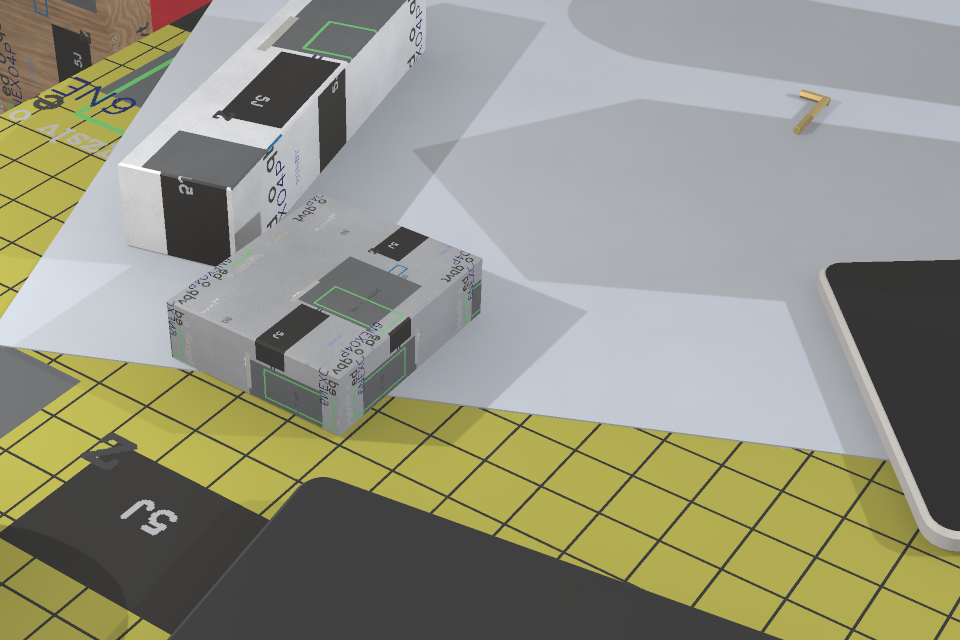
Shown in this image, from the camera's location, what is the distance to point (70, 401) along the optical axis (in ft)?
1.837

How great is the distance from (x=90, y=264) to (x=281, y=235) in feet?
0.257

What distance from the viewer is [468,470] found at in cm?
53.9

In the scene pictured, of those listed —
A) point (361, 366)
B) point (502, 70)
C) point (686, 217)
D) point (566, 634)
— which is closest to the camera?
point (566, 634)

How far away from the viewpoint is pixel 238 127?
2.080 ft

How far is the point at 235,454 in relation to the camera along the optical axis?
0.541m

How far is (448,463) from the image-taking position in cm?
54.1

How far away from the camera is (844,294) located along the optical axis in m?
0.608

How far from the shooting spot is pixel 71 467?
53.4 centimetres

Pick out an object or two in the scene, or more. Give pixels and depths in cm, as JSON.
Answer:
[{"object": "hex key", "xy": [814, 110], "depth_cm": 72.6}]

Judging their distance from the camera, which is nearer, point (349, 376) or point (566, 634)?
point (566, 634)

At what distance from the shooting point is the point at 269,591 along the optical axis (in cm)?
47.7

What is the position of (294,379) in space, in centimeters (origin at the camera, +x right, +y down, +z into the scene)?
(-6.0, 1.9, 54.7)

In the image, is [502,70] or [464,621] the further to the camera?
[502,70]

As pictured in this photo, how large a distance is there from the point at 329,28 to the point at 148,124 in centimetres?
8.6

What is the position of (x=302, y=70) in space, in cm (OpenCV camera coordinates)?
(-7.1, -9.9, 67.2)

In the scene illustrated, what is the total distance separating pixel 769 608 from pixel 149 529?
0.187 meters

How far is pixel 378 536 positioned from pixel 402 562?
0.042 feet
